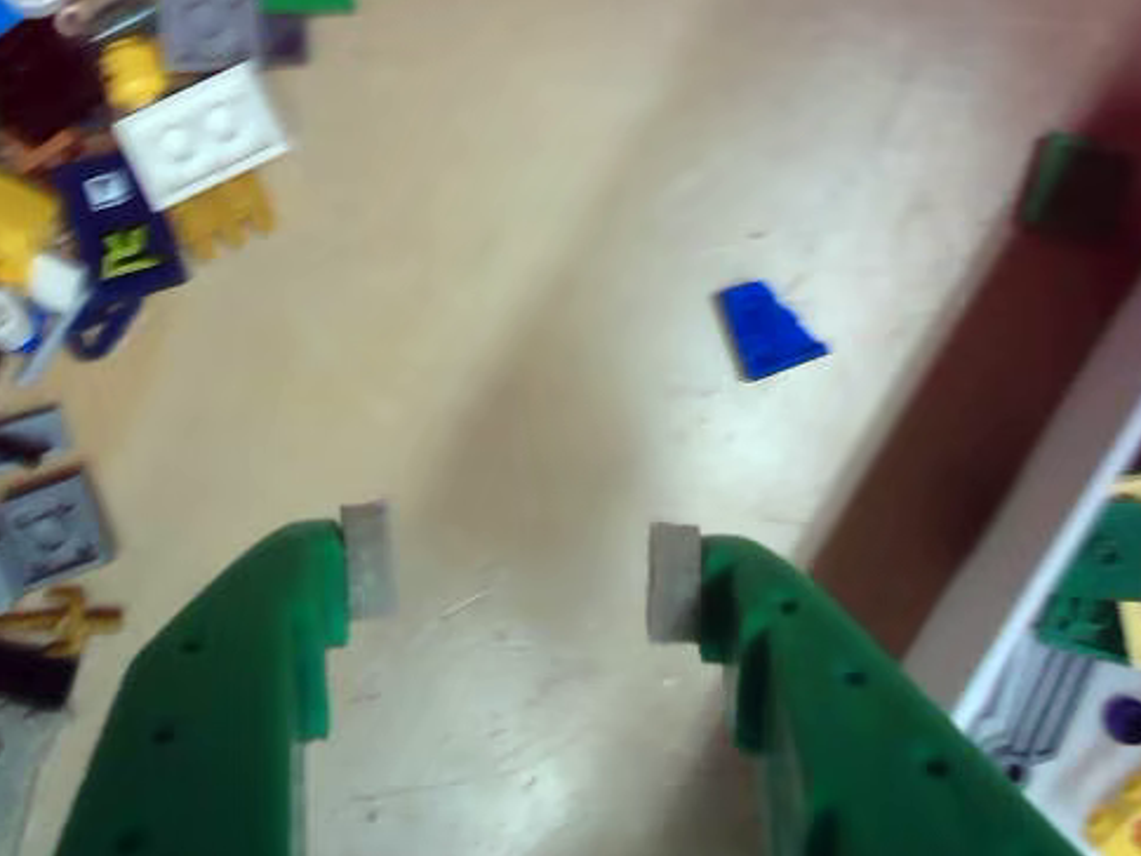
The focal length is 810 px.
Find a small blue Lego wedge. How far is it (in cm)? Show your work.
Pixel: (772, 330)
Edge pixels: (756, 282), (786, 371)
Span in the image = √((786 − 756)² + (371 − 282)²) = 94 px
Physical span ≈ 2.5 cm
Depth = focal length × physical span ÷ span in the image = 810 × 2.5 ÷ 94 = 21.5 cm
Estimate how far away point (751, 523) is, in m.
0.218
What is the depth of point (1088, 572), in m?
0.190
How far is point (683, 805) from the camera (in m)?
0.221
